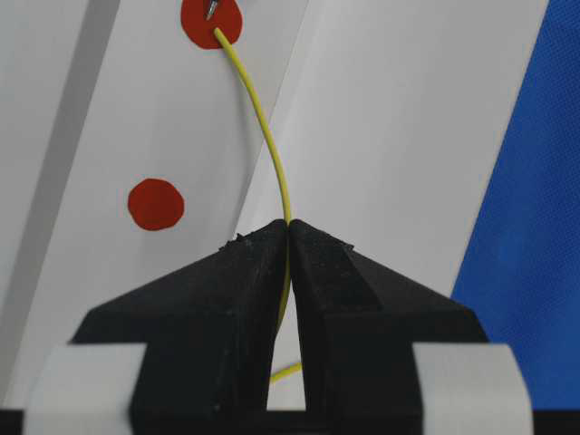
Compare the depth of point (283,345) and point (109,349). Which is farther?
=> point (283,345)
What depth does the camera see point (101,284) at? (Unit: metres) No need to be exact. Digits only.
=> 0.18
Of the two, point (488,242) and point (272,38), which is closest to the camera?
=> point (272,38)
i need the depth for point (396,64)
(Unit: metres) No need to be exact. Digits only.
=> 0.20
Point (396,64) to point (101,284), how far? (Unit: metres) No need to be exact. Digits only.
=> 0.12
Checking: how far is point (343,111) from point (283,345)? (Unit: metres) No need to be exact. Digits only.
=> 0.09
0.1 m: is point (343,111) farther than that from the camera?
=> yes
